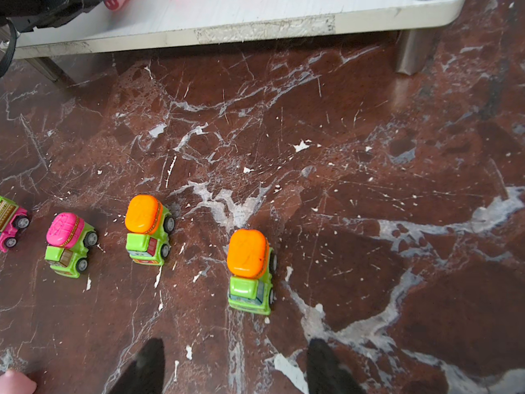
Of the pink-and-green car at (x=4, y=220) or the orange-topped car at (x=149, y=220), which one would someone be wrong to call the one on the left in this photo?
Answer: The orange-topped car.
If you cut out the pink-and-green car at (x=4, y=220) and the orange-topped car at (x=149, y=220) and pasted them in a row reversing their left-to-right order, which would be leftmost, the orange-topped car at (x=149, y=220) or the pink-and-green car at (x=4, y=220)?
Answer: The orange-topped car.
